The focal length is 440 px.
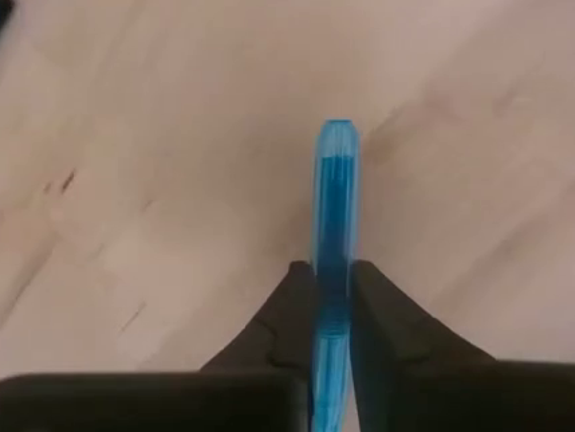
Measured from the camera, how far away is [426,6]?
101mm

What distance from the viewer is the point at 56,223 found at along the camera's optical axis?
0.12m

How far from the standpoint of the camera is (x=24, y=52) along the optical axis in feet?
0.37

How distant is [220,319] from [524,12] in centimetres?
11.3

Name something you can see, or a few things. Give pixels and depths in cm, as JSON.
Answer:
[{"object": "blue marker", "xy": [334, 205], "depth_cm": 11.3}]

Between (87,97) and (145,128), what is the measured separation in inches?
0.68

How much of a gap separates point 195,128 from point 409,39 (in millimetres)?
58

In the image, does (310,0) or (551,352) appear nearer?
(310,0)

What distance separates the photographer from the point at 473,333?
12.7 cm

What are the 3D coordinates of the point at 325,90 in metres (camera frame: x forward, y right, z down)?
(0.108, 0.009, -0.031)

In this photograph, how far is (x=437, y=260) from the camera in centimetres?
12.0

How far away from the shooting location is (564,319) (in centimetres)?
12.4

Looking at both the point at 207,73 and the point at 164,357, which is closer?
the point at 207,73

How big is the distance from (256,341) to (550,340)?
102mm

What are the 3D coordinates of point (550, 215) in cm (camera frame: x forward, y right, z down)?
(11.5, 7.0, 0.0)

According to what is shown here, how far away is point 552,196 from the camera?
11.4cm

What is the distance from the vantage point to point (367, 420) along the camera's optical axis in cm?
8.0

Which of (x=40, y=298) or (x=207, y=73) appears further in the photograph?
(x=40, y=298)
